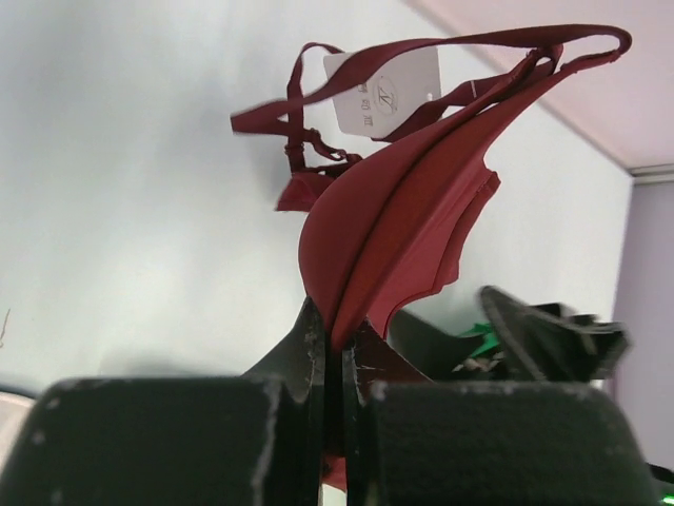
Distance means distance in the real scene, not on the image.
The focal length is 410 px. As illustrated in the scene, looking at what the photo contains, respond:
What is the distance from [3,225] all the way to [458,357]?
335 mm

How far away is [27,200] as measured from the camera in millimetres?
266

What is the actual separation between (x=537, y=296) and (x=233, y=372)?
1.511 feet

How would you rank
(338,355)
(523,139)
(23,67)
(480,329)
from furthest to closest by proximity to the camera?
(523,139)
(480,329)
(23,67)
(338,355)

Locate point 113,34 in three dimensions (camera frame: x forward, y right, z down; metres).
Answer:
(0.289, -0.161, -0.155)

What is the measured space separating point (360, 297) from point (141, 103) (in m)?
0.28

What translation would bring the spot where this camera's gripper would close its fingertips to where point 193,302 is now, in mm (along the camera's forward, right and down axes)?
(179, -116, 23)

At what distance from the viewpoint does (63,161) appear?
0.28 m

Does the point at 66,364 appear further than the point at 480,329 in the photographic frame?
No

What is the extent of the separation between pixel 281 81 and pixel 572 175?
506 millimetres

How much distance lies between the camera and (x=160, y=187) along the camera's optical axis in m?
0.31

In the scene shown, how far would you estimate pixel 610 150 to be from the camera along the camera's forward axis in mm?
703

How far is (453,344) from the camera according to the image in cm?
32.8

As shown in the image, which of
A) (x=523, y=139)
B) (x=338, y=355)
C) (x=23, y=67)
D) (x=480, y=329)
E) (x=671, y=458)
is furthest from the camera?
(x=671, y=458)

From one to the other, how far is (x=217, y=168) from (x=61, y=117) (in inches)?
4.29

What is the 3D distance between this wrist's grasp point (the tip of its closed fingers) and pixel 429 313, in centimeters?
35.0

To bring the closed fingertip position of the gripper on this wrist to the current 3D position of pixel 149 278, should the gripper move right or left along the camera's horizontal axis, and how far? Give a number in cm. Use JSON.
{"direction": "left", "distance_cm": 14.3}

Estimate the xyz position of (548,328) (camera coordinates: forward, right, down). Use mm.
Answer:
(237, 123, 45)

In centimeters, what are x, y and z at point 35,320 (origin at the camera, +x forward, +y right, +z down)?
(27.1, -20.4, 4.7)

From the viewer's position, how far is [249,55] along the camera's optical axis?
0.34 meters

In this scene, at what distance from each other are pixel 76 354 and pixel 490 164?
488 millimetres

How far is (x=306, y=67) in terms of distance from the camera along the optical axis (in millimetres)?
375

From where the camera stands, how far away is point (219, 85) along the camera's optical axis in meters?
0.33

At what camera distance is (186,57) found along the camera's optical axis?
31.7 cm

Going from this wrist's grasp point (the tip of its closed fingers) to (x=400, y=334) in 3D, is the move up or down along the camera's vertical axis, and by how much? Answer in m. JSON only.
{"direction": "down", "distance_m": 0.044}

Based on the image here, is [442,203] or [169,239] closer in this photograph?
[442,203]

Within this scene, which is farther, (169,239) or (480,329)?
(480,329)
